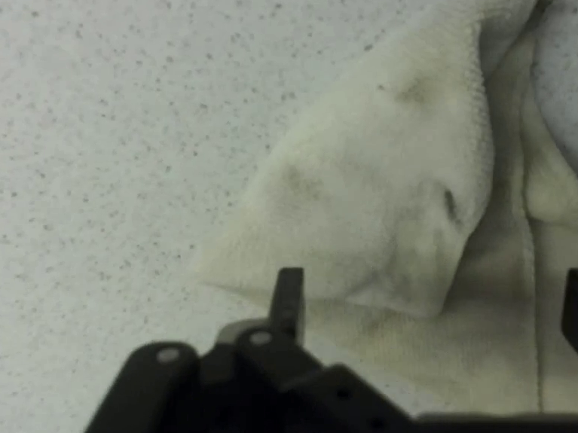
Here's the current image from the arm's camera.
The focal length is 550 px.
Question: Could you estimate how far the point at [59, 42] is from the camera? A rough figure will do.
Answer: 0.22 m

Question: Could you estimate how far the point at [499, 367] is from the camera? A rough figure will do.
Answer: 0.22 m

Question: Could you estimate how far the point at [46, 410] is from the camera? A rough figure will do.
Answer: 0.30 m

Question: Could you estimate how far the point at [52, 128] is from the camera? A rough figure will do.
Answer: 0.23 m

